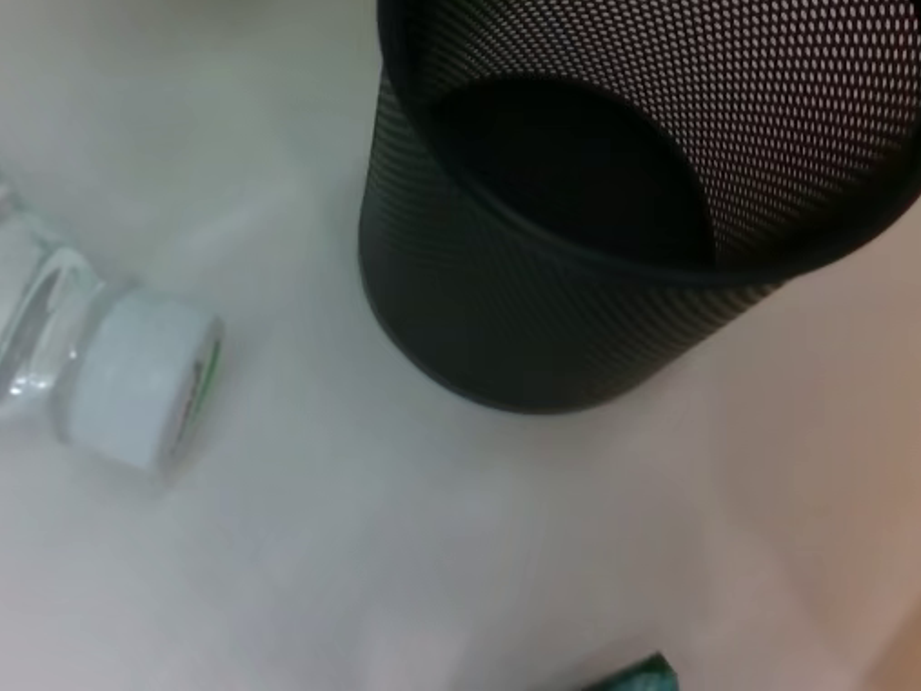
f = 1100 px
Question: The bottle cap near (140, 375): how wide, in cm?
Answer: Roughly 2.3 centimetres.

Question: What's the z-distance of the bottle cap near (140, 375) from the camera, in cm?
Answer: Somewhere near 19.4 centimetres.

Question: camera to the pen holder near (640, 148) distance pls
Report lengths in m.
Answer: The camera is 0.257 metres from the pen holder near (640, 148).

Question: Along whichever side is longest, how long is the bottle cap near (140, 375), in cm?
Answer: Estimated 3.2 centimetres.

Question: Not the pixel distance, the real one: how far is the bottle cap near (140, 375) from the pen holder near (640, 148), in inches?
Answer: Estimated: 5.1 inches.

